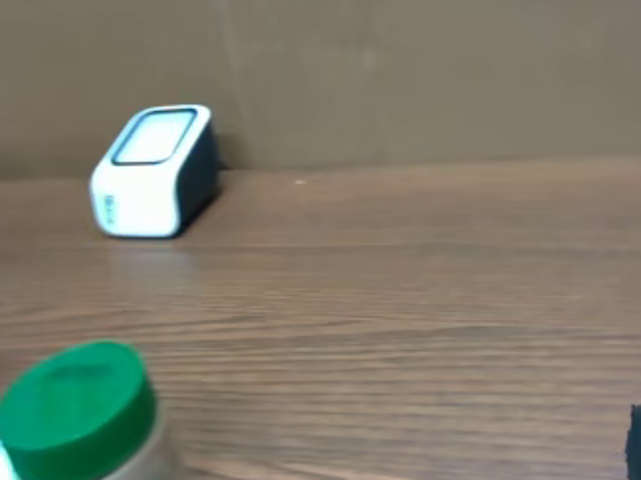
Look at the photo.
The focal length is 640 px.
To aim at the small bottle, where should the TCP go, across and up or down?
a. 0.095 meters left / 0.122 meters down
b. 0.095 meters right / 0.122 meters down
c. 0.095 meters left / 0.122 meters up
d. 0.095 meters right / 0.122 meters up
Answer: a
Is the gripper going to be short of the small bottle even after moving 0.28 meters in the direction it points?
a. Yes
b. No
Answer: b
